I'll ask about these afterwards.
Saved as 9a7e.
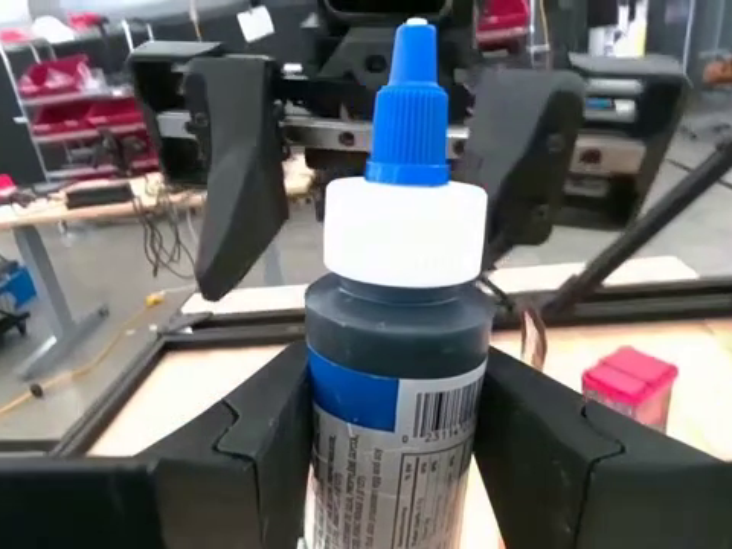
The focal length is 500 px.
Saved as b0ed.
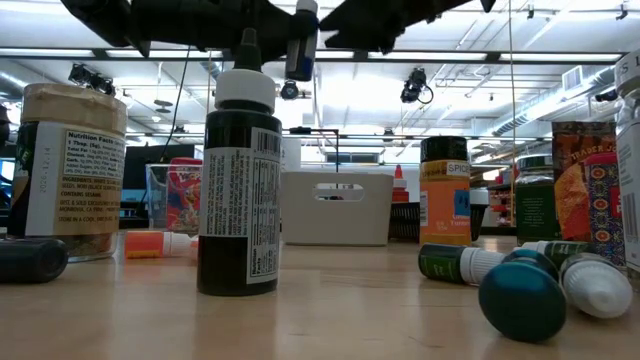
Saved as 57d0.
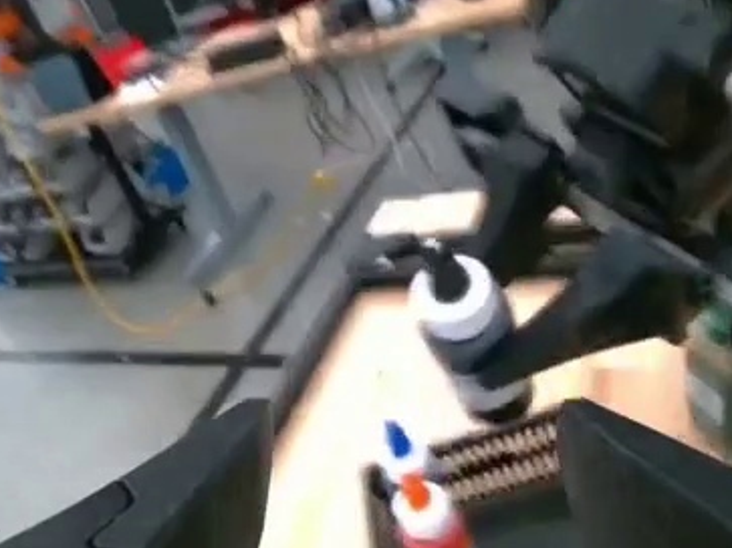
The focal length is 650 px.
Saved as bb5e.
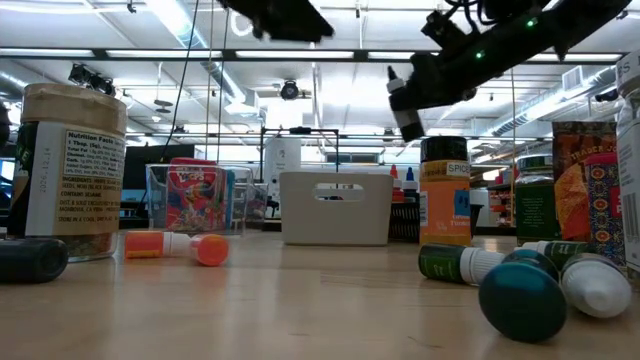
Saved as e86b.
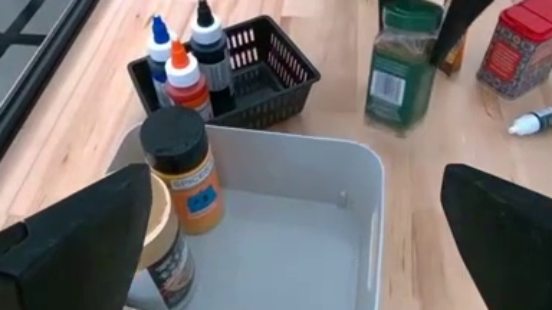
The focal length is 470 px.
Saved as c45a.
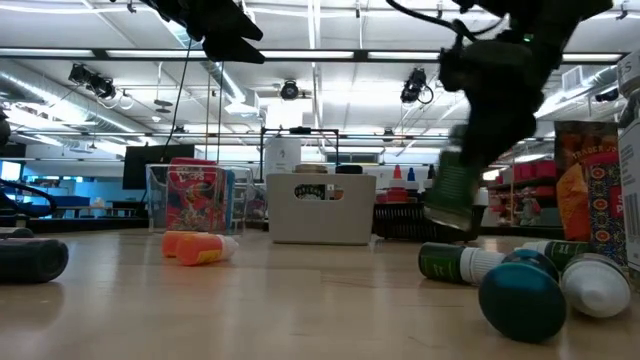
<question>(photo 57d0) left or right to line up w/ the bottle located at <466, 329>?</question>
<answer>Right.</answer>
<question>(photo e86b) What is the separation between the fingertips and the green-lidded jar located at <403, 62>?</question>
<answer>28.2 cm.</answer>
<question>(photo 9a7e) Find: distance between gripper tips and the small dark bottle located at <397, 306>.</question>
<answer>3.0 cm.</answer>
